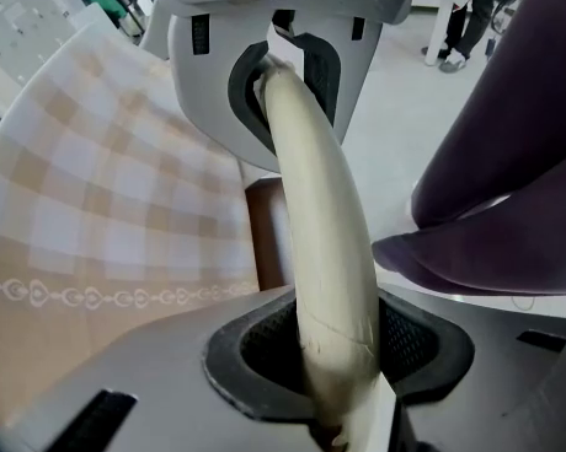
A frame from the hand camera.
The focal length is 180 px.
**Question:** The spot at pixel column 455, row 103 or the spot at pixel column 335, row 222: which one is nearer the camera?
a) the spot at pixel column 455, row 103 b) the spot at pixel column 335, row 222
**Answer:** b) the spot at pixel column 335, row 222

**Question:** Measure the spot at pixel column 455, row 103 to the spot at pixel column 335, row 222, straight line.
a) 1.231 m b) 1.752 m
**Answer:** a) 1.231 m

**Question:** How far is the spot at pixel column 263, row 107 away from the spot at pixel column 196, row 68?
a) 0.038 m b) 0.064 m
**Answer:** a) 0.038 m

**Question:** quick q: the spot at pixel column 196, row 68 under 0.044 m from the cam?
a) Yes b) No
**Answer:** b) No

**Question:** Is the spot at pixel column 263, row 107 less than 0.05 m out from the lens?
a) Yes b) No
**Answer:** b) No

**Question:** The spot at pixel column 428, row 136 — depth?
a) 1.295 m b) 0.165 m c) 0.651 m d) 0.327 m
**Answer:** c) 0.651 m

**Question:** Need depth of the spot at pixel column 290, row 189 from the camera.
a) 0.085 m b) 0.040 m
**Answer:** a) 0.085 m

